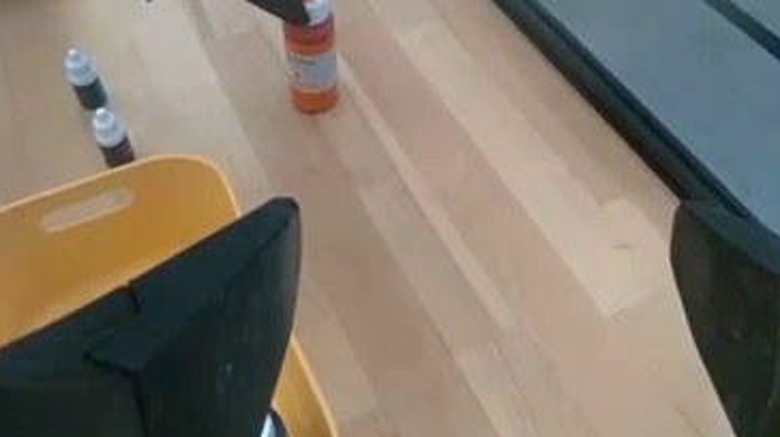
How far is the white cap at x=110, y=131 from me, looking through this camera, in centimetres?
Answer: The depth is 46.0 centimetres.
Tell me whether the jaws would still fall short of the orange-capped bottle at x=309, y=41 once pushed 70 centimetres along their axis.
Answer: no
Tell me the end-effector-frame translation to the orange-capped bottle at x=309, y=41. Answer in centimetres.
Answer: You'd move 8.6 centimetres left, 5.2 centimetres down and 35.7 centimetres forward.
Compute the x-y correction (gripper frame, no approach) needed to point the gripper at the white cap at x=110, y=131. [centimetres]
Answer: The sideways and vertical offset from the gripper's axis to the white cap at x=110, y=131 is 21.8 centimetres left and 10.6 centimetres down.
